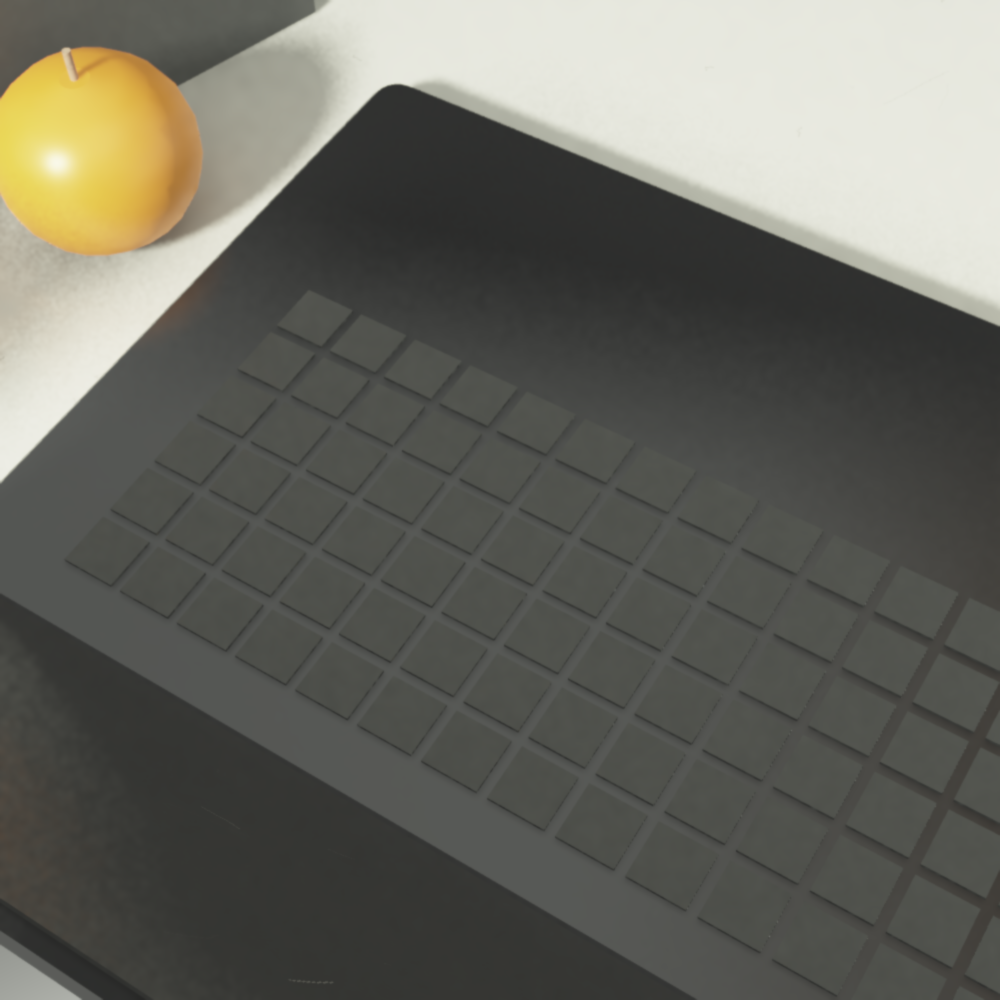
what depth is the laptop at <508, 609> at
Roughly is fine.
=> The range from the camera to the laptop at <508, 609> is 433 mm.
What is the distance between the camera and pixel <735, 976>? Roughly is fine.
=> The distance between the camera and pixel <735, 976> comes out to 376 mm.
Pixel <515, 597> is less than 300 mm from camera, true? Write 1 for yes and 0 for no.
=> 0
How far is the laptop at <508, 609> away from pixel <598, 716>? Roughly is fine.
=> Between the laptop at <508, 609> and pixel <598, 716>, the distance is 38 mm.
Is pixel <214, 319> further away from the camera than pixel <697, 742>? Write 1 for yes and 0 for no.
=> 1
